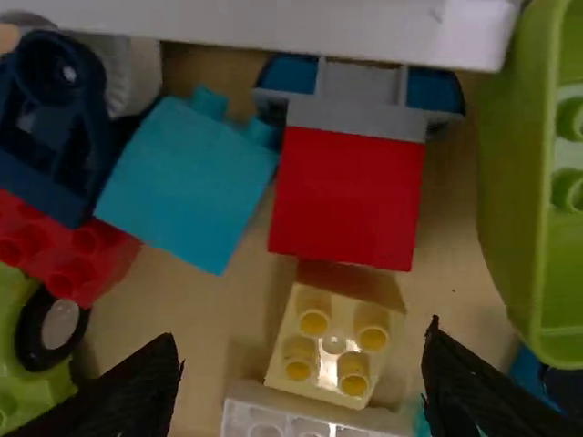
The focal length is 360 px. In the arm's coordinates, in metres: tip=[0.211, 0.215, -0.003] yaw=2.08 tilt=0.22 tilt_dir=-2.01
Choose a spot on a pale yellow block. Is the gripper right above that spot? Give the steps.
Pale yellow block: at (336, 338)
Where the gripper would land: (303, 338)
Gap right in the image ~ 0.008 m
Gap up in the image ~ -0.001 m
Image right, in the arm's axes = (cos(yaw), sin(yaw)) = (cos(2.08), sin(2.08)) = (-0.487, 0.873)
Image up, in the arm's axes = (-sin(yaw), cos(yaw)) = (-0.873, -0.487)
Move = gap right * image right + gap up * image up = 0.008 * (-0.487, 0.873) + (-0.001) * (-0.873, -0.487) = (-0.003, 0.007) m
Goal = tip + move = (0.211, 0.215) + (-0.003, 0.007) = (0.208, 0.222) m
Length of the move = sqrt((-0.003)**2 + 0.007**2) = 0.008 m
Lined up (within 0.02 m)? 0.008 < 0.02, so yes
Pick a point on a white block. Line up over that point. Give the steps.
White block: at (301, 421)
Where the gripper would land: (303, 338)
Gap right in the image ~ -0.003 m
Gap up in the image ~ -0.043 m
Image right, in the arm's axes = (cos(yaw), sin(yaw)) = (cos(2.08), sin(2.08)) = (-0.487, 0.873)
Image up, in the arm's axes = (-sin(yaw), cos(yaw)) = (-0.873, -0.487)
Move = gap right * image right + gap up * image up = -0.003 * (-0.487, 0.873) + (-0.043) * (-0.873, -0.487) = (0.039, 0.018) m
Goal = tip + move = (0.211, 0.215) + (0.039, 0.018) = (0.250, 0.233) m
Length of the move = sqrt(0.039**2 + 0.018**2) = 0.043 m
Lined up to begin with (within 0.02 m)? 0.043 >= 0.02, so no
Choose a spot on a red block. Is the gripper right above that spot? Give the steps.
Red block: at (346, 195)
Where the gripper would land: (303, 338)
Gap right in the image ~ 0.010 m
Gap up in the image ~ 0.043 m
Image right, in the arm's axes = (cos(yaw), sin(yaw)) = (cos(2.08), sin(2.08)) = (-0.487, 0.873)
Image up, in the arm's axes = (-sin(yaw), cos(yaw)) = (-0.873, -0.487)
Move = gap right * image right + gap up * image up = 0.010 * (-0.487, 0.873) + 0.043 * (-0.873, -0.487) = (-0.042, -0.012) m
Goal = tip + move = (0.211, 0.215) + (-0.042, -0.012) = (0.169, 0.203) m
Length of the move = sqrt((-0.042)**2 + (-0.012)**2) = 0.044 m
Lined up (within 0.02 m)? 0.044 >= 0.02, so no
